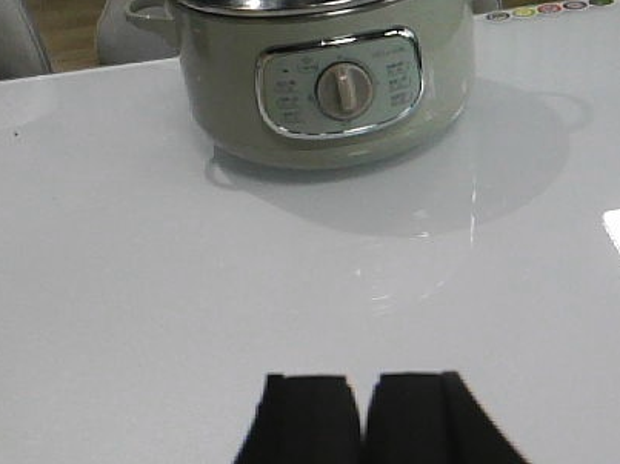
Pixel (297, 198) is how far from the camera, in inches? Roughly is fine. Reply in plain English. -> Pixel (297, 198) appears at a camera distance of 23 inches.
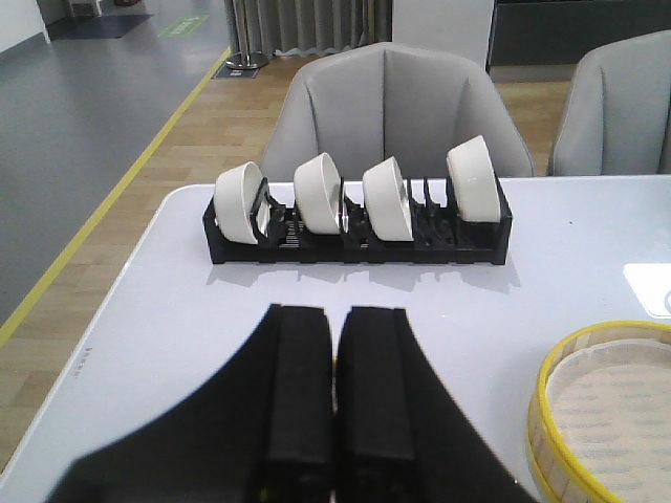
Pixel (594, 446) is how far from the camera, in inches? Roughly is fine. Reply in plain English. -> Pixel (594, 446) appears at a camera distance of 17 inches.
